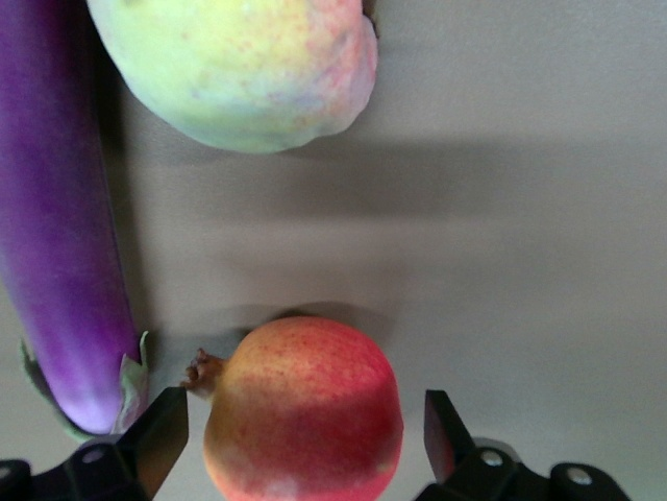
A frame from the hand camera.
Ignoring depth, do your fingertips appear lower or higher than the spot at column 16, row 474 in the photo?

higher

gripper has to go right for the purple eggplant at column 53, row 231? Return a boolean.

false

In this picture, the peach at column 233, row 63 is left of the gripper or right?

left

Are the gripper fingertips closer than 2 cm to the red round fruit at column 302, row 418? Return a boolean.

false

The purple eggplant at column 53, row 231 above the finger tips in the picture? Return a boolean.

true

